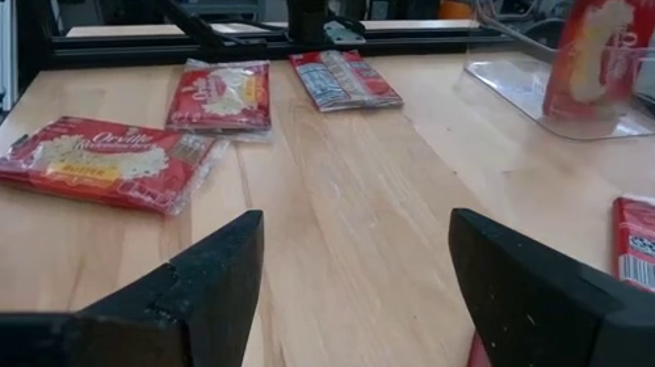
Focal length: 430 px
After a vertical flip of this frame, where would the yellow tag located at (66, 168) appear: left or right? Left.
Which half of the photo could be discarded by mistake without losing the red wrapper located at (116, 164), right or left? Right.
